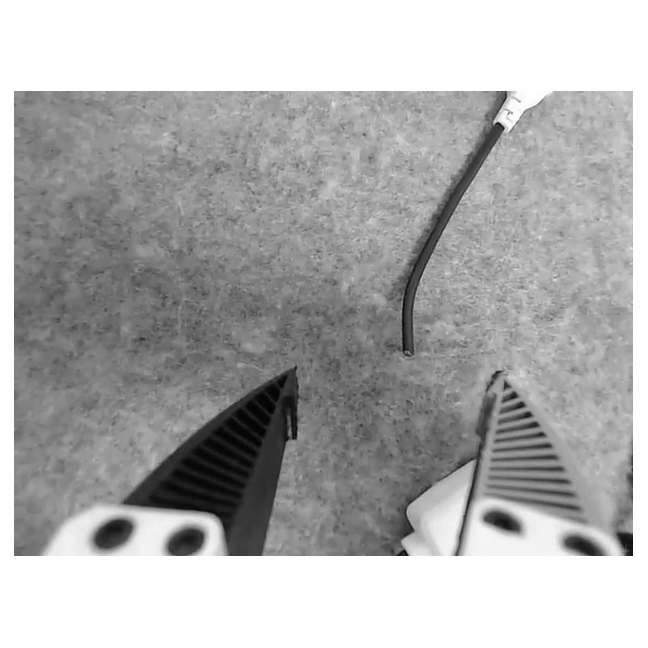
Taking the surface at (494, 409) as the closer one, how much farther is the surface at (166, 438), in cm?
11.9
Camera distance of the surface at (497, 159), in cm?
24.0
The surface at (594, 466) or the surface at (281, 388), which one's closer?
surface at (281, 388)
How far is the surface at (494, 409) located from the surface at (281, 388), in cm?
5.7
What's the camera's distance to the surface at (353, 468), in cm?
19.2
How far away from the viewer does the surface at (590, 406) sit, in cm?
17.3
